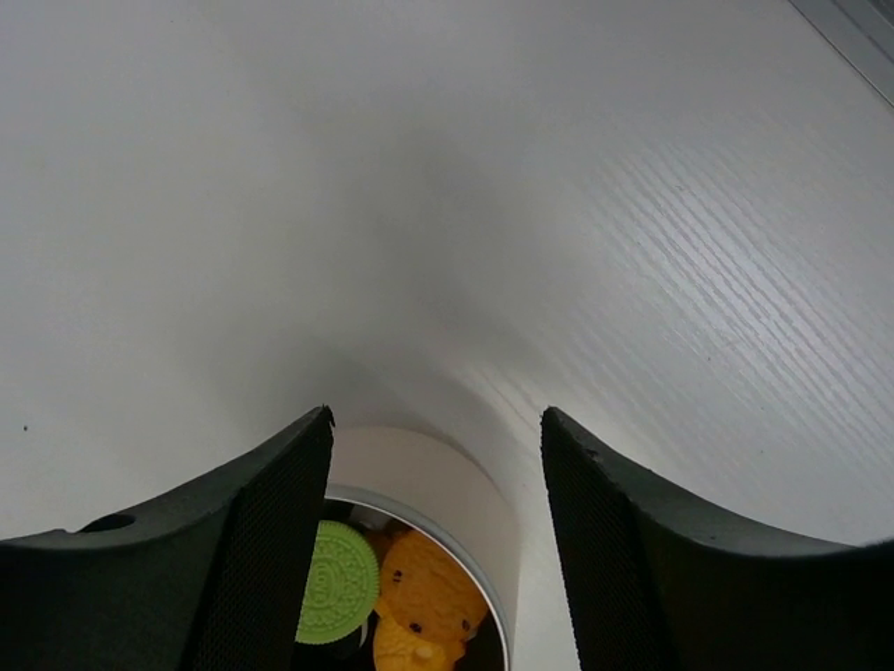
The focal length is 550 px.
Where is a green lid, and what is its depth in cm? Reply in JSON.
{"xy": [342, 579], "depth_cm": 19.9}
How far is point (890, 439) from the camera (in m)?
0.195
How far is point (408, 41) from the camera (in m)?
0.193
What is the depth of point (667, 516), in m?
0.080
